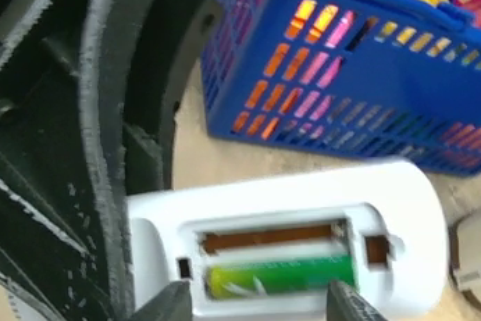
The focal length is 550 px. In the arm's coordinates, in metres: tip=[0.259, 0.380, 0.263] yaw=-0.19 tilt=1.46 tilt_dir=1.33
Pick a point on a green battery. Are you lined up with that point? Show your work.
Green battery: at (255, 280)
Where the gripper would land if it went straight down: (244, 305)
Gap right in the picture ≈ 0.001 m
Gap up in the picture ≈ 0.005 m
Picture right, in the arm's axes = (cos(yaw), sin(yaw)) = (cos(-0.19), sin(-0.19)) = (0.982, -0.189)
Picture up, in the arm's axes = (-sin(yaw), cos(yaw)) = (0.189, 0.982)
Move = gap right × picture right + gap up × picture up = 0.001 × (0.982, -0.189) + 0.005 × (0.189, 0.982) = (0.002, 0.005) m
Target = tip + move = (0.259, 0.380) + (0.002, 0.005) = (0.261, 0.385) m
Length of the move = √(0.002² + 0.005²) = 0.005 m
Lined up (within 0.02 m)? 0.005 < 0.02, so yes
